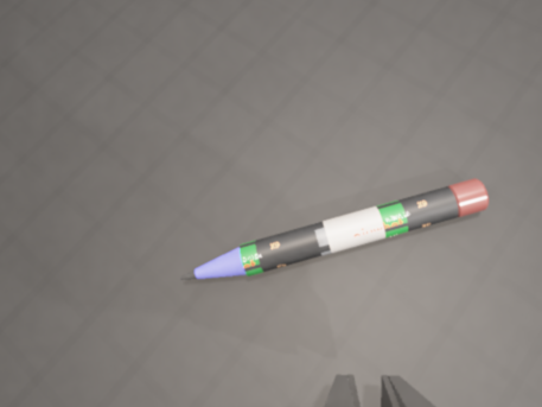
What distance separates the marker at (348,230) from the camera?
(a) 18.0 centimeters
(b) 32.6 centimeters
(a)
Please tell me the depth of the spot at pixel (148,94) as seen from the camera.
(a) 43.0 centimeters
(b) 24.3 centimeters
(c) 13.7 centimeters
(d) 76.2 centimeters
(b)
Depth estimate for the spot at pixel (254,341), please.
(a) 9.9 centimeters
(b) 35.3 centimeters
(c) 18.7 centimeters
(c)
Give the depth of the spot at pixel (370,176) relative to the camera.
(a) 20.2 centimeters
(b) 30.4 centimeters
(a)
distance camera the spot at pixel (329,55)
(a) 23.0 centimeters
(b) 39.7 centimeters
(a)
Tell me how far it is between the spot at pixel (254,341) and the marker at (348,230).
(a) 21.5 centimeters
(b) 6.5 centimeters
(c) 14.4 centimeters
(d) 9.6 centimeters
(b)
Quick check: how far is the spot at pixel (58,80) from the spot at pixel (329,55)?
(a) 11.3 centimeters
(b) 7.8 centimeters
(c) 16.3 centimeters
(c)
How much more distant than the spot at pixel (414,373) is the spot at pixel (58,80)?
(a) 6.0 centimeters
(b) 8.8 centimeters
(b)
